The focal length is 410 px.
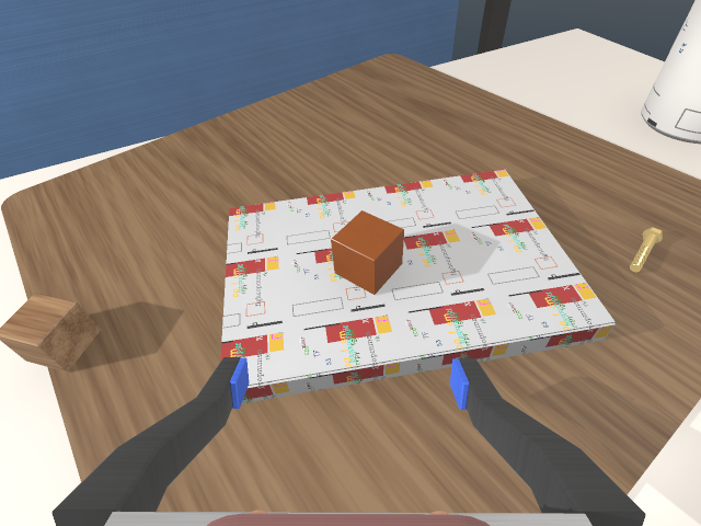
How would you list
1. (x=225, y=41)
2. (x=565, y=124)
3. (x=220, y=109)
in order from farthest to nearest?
(x=220, y=109), (x=225, y=41), (x=565, y=124)

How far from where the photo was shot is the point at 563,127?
0.359 m

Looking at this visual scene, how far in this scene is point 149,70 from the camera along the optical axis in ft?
1.890

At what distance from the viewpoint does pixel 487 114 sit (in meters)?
0.380

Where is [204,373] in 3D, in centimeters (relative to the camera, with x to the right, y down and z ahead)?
(-7.6, 5.7, 21.6)

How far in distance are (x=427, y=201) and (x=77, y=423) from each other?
23.2 cm

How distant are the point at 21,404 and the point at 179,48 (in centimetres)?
52.2

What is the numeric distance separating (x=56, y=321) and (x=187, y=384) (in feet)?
0.239

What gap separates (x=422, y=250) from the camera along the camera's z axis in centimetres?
24.6

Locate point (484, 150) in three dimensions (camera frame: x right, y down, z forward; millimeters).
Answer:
(111, -93, 341)

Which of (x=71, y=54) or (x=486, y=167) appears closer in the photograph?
(x=486, y=167)

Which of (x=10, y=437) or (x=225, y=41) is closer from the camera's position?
(x=10, y=437)

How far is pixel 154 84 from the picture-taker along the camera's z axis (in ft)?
1.937

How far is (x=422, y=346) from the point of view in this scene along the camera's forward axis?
202mm

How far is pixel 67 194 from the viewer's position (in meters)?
0.328

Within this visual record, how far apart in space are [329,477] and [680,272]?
0.233m

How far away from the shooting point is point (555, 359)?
21.1 centimetres
